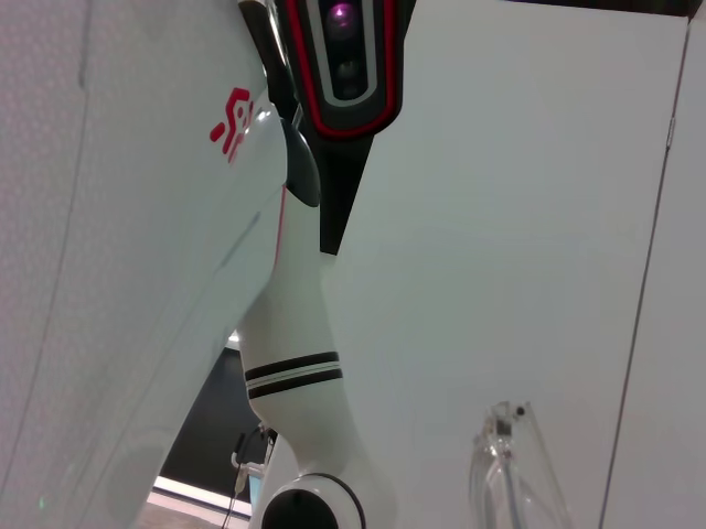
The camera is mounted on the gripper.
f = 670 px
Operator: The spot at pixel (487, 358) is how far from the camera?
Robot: 75.6 cm.
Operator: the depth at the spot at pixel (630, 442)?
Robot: The camera is 72.0 cm from the spot at pixel (630, 442).
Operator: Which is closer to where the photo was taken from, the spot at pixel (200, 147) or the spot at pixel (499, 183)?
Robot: The spot at pixel (200, 147), I think.
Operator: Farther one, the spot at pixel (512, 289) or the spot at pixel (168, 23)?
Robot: The spot at pixel (512, 289) is deeper.
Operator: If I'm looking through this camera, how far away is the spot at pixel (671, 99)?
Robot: It's 82.6 cm away.
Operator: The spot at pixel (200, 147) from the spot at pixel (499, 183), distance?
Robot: I'd say 62.4 cm.
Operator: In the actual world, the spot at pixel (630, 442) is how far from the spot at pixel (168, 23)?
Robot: Somewhere around 67.6 cm.
